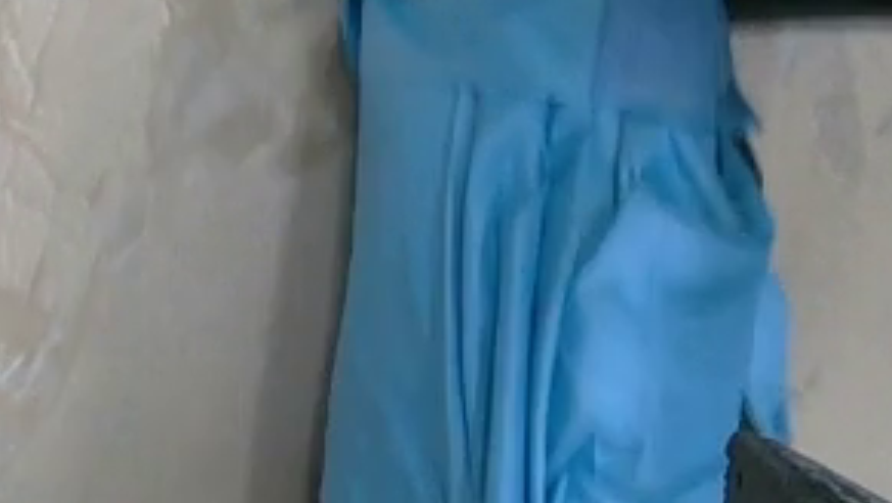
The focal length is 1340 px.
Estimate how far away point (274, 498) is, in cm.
25.7
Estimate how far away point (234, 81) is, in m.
0.257
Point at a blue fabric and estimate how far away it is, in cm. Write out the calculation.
Location: (559, 317)
Edges: (338, 353), (782, 372)
Span in the image = √((782 − 338)² + (372 − 353)²) = 444 px
Real span ≈ 7.6 cm
Distance from the camera = focal length × real span / span in the image = 1340 × 7.6 / 444 = 22.9 cm
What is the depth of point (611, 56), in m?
0.215
